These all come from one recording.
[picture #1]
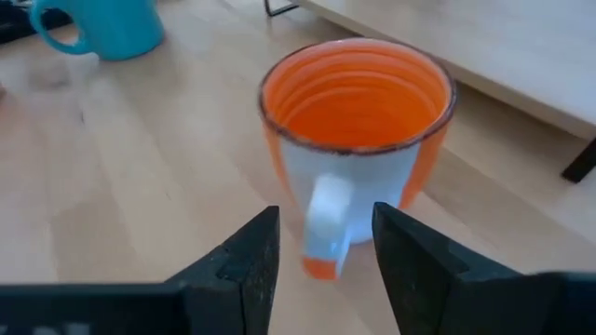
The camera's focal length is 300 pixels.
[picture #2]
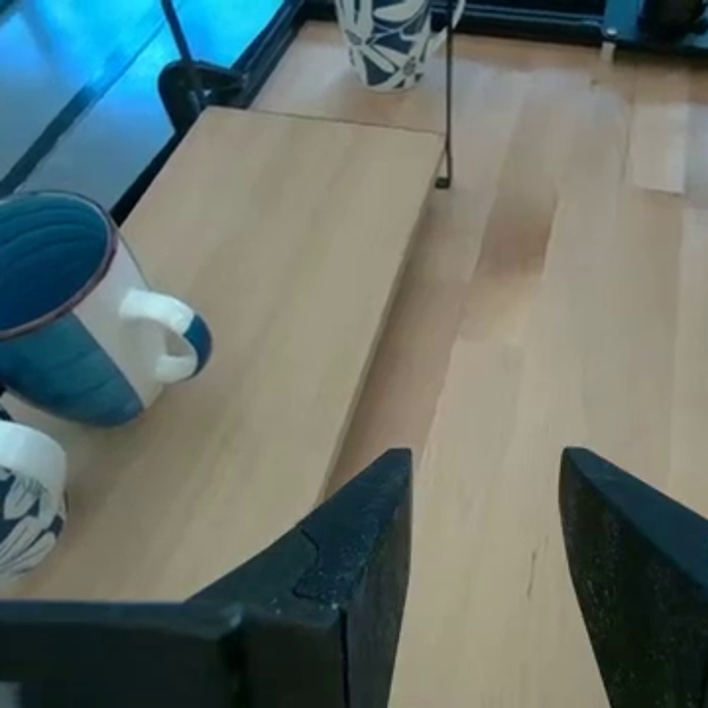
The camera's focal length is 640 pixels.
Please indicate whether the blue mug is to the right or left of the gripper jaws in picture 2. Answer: Left.
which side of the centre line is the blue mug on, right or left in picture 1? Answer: Left.
